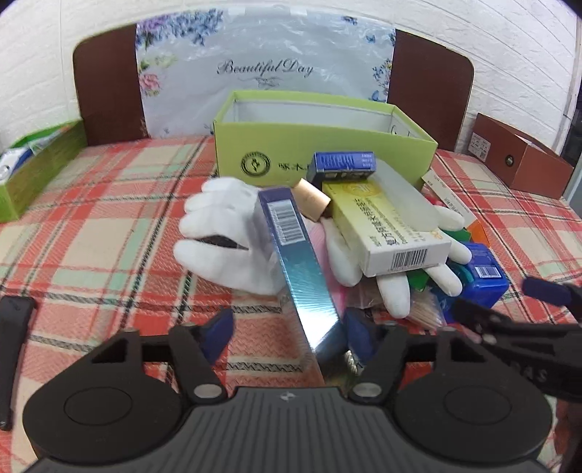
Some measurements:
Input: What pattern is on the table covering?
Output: It has a plaid pattern with red, white and dark lines.
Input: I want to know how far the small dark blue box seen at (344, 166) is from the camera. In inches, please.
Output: I'd estimate 8.8 in.
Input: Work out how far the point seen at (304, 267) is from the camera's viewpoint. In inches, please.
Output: Roughly 5.9 in.
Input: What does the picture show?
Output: A black gripper is in front of a pile of small boxes, white cloth-like material and other items on a table with a plaid covering, with an open green box behind them.
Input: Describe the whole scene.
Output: A cluttered pile of small boxes, pale crumpled material and other items sits on a red, white and dark plaid surface. An open green box with a white inside stands behind the pile, and brown chair-like backs are visible further back. Blurry black gripper parts fill the bottom of the view.
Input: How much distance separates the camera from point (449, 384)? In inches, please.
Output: I'd say 2.1 in.
